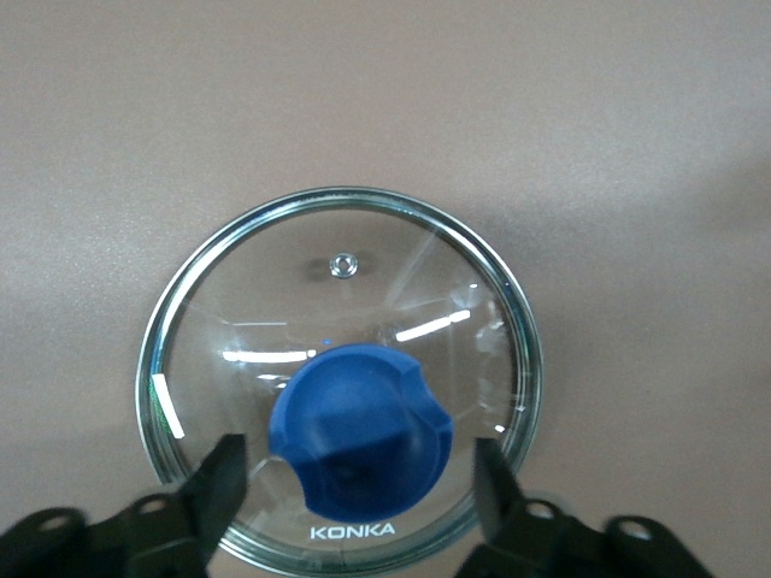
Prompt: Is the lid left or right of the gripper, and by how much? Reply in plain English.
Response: 0.6 centimetres to the left.

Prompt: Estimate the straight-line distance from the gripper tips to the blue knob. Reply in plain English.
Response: The blue knob is 2.4 centimetres away.

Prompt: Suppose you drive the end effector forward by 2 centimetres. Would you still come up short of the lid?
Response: yes

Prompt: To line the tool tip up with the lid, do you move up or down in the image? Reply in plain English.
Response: The gripper should go up.

